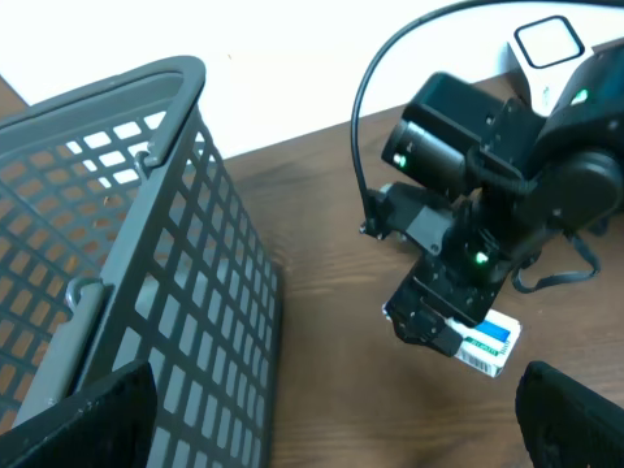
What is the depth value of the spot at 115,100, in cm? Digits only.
39.0
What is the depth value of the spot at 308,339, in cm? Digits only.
46.4
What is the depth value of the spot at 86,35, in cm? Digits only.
62.8
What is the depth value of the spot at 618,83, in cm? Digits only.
18.0
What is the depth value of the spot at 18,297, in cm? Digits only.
44.1
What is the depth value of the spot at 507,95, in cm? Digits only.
61.5
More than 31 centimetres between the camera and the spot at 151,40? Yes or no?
Yes
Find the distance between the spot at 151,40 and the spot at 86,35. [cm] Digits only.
9.0
